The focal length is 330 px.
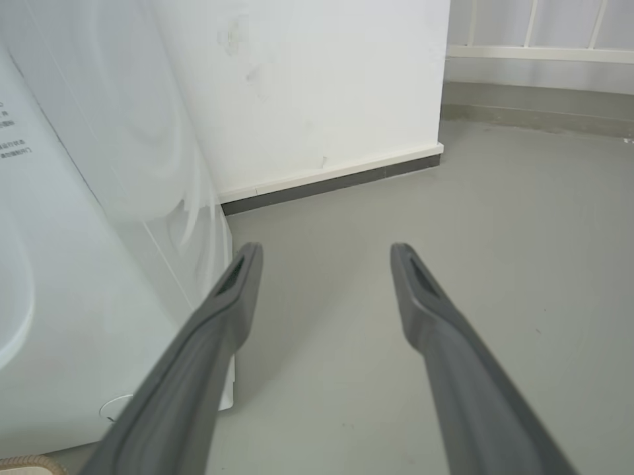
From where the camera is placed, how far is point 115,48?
1.262ft

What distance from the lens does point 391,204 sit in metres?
0.925

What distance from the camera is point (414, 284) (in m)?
0.097

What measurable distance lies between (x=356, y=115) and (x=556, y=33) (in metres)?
0.888

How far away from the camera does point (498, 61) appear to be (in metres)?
1.337

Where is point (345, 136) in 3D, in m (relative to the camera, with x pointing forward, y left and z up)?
(0.918, -0.078, 0.287)

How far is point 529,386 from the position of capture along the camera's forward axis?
1.683 ft

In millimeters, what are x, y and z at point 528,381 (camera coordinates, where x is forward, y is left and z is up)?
(519, -341, -233)

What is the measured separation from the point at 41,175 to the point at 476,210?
34.66 inches

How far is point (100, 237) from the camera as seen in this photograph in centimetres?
28.6

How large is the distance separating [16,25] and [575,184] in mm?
1140

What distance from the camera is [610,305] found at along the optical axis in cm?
59.9

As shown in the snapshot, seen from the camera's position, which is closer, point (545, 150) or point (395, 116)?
point (395, 116)

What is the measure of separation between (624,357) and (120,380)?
77.1 centimetres

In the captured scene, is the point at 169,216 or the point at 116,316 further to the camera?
the point at 169,216

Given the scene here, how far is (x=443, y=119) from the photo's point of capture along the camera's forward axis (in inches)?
51.80

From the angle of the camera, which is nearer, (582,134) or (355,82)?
(355,82)

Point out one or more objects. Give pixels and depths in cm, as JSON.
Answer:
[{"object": "white wall", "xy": [329, 80], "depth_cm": 82.0}]
